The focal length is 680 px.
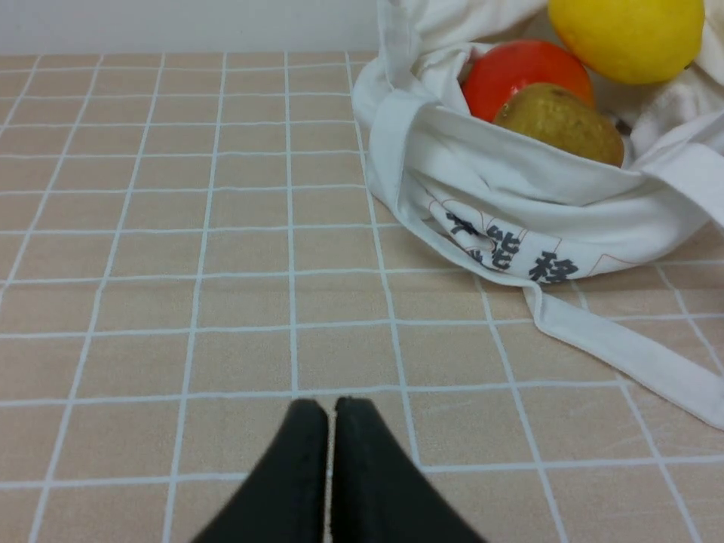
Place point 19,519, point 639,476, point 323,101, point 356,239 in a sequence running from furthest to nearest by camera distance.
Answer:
point 323,101 > point 356,239 > point 639,476 > point 19,519

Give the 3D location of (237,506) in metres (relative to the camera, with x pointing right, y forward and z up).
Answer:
(-0.015, 0.081, -0.028)

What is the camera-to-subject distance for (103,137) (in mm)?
454

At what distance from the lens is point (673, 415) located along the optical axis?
0.986 ft

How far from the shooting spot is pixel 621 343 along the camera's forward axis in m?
0.323

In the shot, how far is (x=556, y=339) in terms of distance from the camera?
0.331m

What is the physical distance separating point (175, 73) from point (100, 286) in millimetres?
246

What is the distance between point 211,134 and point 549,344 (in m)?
0.267

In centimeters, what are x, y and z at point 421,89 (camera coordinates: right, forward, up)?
(3.4, 39.9, 10.5)

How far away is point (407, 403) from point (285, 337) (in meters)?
0.067

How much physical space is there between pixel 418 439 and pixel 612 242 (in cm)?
13.6

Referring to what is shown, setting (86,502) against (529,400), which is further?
(529,400)

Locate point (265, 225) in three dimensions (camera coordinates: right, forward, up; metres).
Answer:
(-0.056, 0.389, 0.026)

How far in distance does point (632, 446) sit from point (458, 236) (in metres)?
0.130

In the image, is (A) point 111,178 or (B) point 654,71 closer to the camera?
(B) point 654,71

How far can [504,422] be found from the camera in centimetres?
29.3

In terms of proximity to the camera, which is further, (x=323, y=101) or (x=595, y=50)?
(x=323, y=101)

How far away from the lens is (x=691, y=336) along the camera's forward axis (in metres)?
0.337

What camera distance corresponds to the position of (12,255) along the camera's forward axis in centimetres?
36.0

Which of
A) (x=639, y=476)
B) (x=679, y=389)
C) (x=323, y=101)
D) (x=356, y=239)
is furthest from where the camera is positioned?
(x=323, y=101)

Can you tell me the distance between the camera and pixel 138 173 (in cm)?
42.3

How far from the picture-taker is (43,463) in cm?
26.7

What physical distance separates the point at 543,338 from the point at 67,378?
221mm
